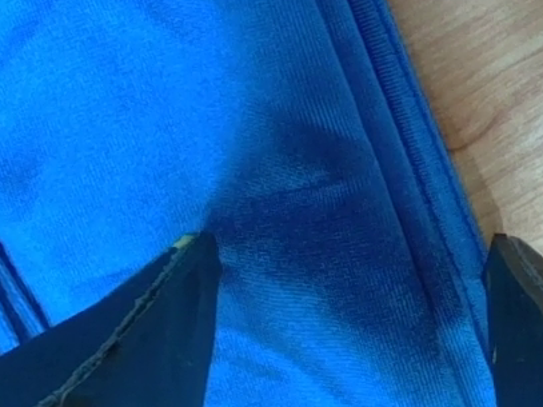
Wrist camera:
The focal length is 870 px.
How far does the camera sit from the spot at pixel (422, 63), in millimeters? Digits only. 143
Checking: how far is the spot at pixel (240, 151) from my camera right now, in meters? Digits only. 0.146
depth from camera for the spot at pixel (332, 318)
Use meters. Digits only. 0.154
